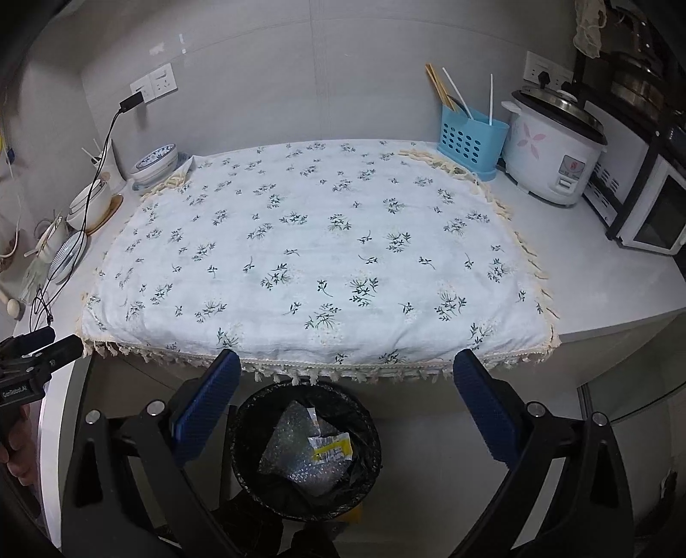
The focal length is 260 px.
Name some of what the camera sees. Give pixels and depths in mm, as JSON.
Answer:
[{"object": "blue utensil basket", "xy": [469, 138], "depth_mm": 458}, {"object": "black-lined trash bin", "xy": [307, 450], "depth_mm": 508}, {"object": "yellow-and-white wrapper", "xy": [329, 445], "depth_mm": 517}, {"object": "rice cooker", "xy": [553, 150], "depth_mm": 352}]

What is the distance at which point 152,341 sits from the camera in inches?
12.12

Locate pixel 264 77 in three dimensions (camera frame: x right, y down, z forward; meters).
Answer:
(-0.206, -0.490, 0.476)

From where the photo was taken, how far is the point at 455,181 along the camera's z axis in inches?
19.04

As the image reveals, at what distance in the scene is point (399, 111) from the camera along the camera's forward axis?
548 mm

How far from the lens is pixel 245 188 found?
19.71 inches

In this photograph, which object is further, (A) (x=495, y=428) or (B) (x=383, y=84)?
(B) (x=383, y=84)

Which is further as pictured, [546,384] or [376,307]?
[546,384]

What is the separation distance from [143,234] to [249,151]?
0.35m

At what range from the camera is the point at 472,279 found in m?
0.34

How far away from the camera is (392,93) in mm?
511

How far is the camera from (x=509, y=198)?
460mm

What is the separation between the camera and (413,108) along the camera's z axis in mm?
538

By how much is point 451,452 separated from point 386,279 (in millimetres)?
900

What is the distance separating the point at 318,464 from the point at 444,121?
2.755ft

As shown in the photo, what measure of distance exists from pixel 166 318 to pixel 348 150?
0.52 meters

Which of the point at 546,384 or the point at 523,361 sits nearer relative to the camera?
the point at 523,361

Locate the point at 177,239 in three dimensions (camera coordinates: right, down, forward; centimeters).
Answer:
(-32.1, -7.5, 41.5)
